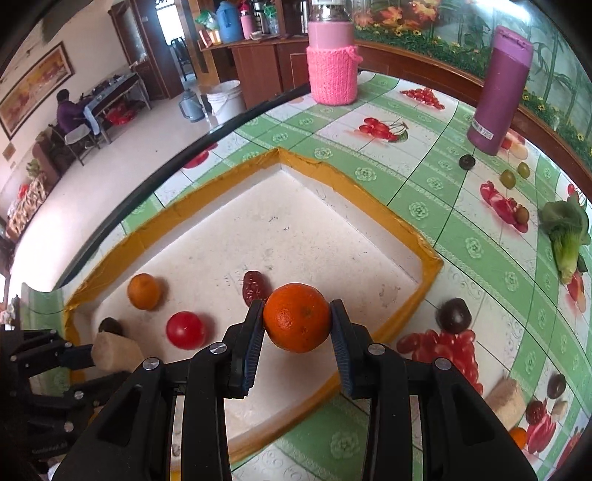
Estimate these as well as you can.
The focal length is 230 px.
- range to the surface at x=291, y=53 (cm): 95
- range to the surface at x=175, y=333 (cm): 14
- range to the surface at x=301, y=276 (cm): 17
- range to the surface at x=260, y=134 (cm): 28
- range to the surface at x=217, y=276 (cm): 18
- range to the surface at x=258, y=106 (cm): 31
